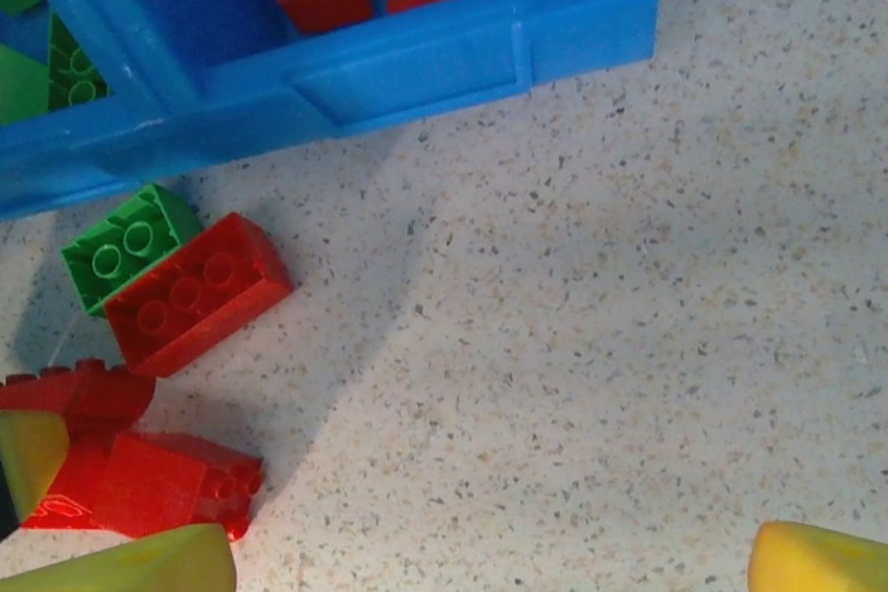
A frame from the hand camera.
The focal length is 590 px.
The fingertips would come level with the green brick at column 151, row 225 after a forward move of 15.0 cm.
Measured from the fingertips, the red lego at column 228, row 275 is 16.4 cm away.
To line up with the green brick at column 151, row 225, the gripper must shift left.
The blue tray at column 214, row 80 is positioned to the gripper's left.
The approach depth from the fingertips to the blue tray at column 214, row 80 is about 13.2 cm.
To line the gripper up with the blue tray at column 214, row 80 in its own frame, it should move 8.6 cm left and 6.4 cm up.
